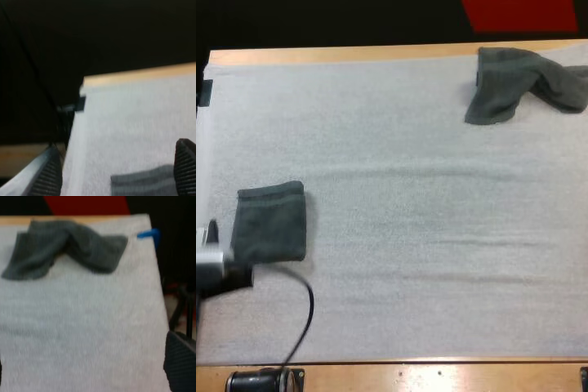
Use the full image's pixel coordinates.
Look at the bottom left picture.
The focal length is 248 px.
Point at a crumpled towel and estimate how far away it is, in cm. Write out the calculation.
Location: (61, 247)
Endpoints: (14, 250), (124, 248)
Size in pixels = √((124 − 14)² + (250 − 248)²) = 110 px
Actual size ≈ 25.4 cm
Distance = focal length × actual size / size in pixels = 248 × 25.4 / 110 = 57.3 cm
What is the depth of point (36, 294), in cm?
53.1
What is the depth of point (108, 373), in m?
0.430
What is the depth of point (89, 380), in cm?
42.6
